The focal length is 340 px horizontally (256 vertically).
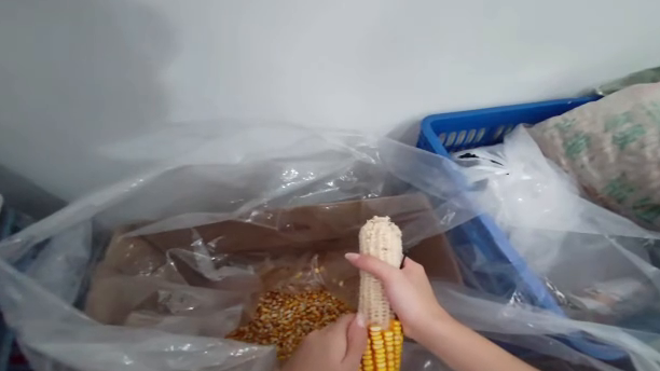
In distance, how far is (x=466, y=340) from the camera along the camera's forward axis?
0.25 m

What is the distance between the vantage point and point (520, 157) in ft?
1.49

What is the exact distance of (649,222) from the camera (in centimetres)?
35.8

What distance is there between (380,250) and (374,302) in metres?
0.06

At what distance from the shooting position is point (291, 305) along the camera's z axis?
64.3 centimetres

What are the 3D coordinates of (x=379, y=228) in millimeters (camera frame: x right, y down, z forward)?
(50, 57, 330)

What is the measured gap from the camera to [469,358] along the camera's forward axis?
0.790ft

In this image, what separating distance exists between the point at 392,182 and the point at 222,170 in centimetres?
25.5

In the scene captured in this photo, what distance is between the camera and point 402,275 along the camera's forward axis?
29.2 cm

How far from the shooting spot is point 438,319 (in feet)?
0.87

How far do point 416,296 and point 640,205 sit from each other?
0.33 m

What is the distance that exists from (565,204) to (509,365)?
0.26m

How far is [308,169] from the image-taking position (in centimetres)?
52.9

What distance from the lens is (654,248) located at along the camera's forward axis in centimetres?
29.8

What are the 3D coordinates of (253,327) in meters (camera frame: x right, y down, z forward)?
(-0.139, 0.353, 0.644)

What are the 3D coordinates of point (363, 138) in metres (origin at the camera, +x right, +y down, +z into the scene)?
(0.052, -0.091, 0.503)
